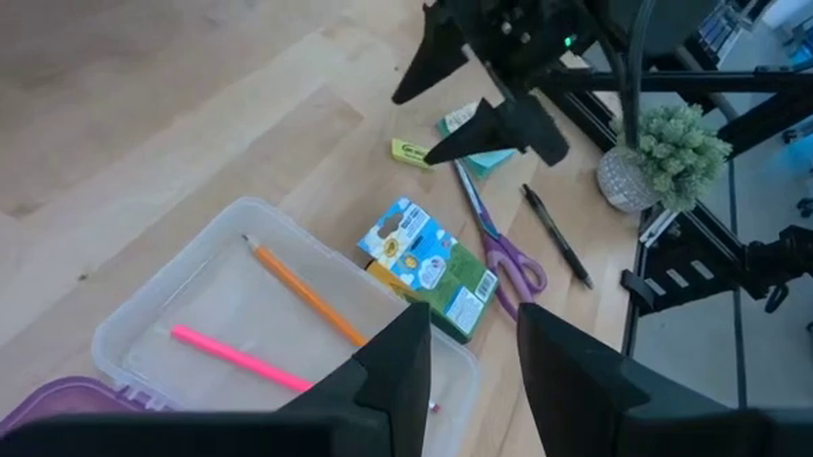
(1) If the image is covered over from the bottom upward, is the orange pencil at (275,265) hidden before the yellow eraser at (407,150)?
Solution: yes
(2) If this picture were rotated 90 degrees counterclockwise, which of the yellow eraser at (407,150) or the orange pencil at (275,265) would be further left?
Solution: the yellow eraser
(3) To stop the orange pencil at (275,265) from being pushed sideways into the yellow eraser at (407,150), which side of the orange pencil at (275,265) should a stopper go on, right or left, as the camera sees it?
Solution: right
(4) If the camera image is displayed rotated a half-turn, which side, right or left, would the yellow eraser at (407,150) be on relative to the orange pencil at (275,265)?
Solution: left
